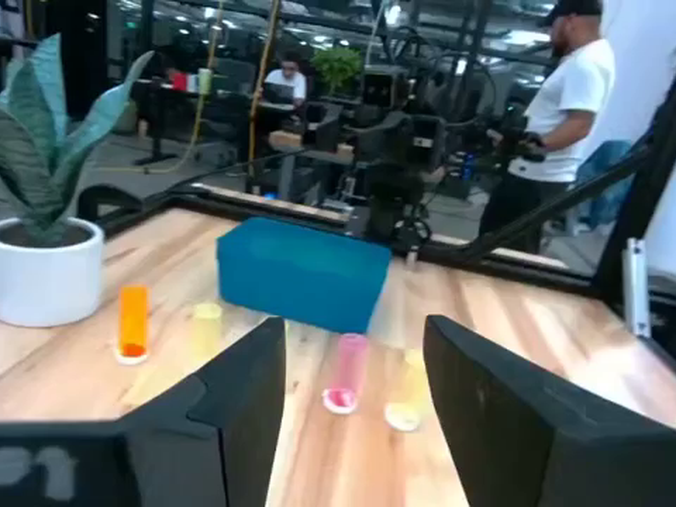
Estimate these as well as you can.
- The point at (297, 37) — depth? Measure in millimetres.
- Around 3902 millimetres.
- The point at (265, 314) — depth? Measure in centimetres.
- Depth: 49.4 centimetres.
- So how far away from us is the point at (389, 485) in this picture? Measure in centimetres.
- The point at (389, 485) sits about 31.1 centimetres away.
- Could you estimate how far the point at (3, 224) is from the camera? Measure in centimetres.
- I'd estimate 39.5 centimetres.
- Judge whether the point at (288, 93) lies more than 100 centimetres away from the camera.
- Yes.
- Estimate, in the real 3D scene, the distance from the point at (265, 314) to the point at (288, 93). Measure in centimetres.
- They're about 321.4 centimetres apart.
